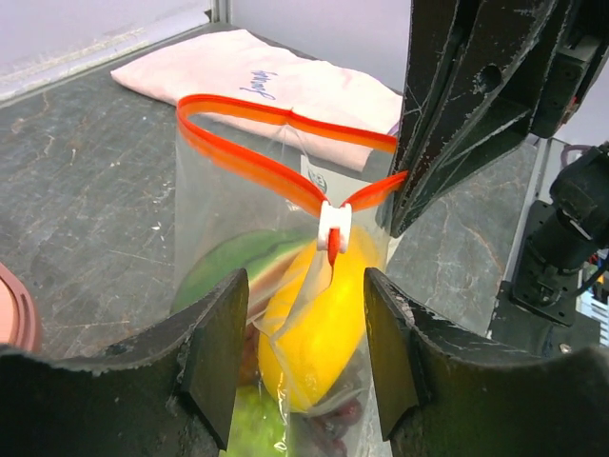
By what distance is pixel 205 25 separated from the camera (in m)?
0.820

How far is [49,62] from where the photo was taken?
59.6 cm

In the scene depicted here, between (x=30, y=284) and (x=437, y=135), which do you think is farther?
(x=30, y=284)

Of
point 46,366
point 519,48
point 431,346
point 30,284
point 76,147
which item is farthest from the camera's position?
point 76,147

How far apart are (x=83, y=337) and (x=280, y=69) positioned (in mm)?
530

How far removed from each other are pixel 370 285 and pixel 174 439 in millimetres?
78

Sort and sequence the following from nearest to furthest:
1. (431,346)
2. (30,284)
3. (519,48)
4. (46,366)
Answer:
1. (46,366)
2. (431,346)
3. (519,48)
4. (30,284)

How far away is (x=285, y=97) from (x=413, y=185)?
18.27 inches

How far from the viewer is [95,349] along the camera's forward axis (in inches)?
12.83

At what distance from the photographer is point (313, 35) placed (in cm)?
76.6

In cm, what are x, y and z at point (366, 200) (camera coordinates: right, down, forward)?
(2.2, -1.1, 14.7)

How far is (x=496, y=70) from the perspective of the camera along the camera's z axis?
0.400 ft

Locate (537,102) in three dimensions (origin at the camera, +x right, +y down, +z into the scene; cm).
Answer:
(9.2, -5.1, 14.9)

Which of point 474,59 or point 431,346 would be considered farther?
point 474,59

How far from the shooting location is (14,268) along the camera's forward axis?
14.44 inches

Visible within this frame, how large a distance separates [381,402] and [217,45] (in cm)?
72.8

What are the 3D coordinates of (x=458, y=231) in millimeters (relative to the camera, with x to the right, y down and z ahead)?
(193, 5, 484)

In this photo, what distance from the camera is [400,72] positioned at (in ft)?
2.362

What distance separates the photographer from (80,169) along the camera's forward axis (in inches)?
18.37

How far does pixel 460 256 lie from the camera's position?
1.496 feet

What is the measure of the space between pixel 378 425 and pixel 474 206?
0.334m

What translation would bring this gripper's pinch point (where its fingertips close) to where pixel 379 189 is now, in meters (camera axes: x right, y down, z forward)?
(0.030, -0.034, 0.001)

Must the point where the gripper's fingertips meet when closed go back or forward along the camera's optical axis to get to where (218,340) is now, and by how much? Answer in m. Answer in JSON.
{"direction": "back", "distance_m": 0.051}

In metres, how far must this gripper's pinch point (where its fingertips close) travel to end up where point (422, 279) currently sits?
0.308

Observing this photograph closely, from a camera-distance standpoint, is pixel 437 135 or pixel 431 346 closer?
pixel 431 346

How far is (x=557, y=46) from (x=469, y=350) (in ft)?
0.376

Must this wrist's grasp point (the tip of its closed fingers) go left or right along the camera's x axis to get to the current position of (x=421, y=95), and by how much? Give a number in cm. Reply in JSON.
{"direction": "right", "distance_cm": 4.5}
